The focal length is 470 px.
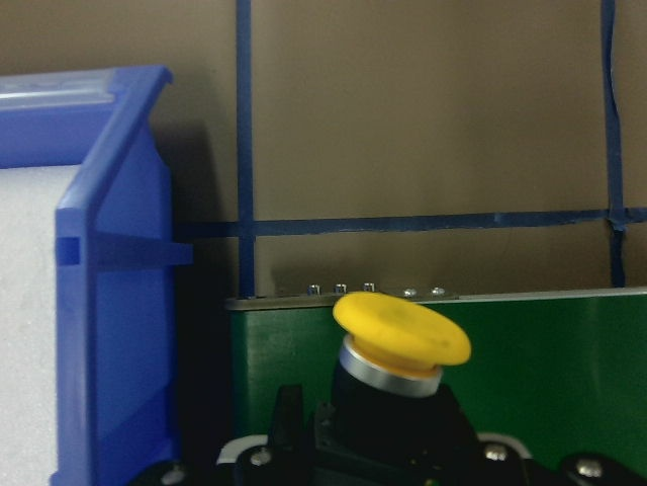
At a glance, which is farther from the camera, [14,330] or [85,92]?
[14,330]

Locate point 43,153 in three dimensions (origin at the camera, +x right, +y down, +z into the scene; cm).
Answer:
(-16.3, -5.3, 27.0)

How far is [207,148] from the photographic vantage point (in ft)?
1.00

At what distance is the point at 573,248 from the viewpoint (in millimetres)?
306

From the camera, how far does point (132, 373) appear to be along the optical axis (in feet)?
0.74

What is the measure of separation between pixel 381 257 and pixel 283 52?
14.9cm

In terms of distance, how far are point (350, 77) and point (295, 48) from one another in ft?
0.13

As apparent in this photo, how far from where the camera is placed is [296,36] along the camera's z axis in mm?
309

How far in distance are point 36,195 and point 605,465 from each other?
0.30 m

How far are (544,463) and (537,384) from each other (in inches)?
1.52

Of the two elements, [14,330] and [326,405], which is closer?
[326,405]

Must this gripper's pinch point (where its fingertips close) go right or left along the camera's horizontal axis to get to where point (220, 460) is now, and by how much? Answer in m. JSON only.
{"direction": "left", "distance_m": 0.039}

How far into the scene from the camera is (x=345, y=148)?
0.31 m

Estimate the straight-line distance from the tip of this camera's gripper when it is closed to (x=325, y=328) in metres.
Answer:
0.07

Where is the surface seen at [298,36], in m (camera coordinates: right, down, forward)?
(-0.018, -0.137, 0.309)

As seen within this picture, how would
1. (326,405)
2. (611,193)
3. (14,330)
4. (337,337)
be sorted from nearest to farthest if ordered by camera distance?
(326,405), (337,337), (14,330), (611,193)

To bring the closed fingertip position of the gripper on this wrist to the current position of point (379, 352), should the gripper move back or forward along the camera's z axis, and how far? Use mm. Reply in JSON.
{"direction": "back", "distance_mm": 31}

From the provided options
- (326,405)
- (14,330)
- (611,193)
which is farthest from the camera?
(611,193)

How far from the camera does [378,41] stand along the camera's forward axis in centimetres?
30.9

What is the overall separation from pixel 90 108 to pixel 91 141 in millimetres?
26

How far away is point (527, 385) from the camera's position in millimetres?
231

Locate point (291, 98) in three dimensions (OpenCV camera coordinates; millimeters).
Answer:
(-23, -96, 307)

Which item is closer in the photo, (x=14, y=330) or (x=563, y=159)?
(x=14, y=330)

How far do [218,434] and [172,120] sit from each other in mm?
204

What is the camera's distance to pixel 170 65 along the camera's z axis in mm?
309

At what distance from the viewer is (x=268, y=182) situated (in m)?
0.30

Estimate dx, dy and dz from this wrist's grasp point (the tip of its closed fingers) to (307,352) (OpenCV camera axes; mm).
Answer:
(-22, -4, 70)
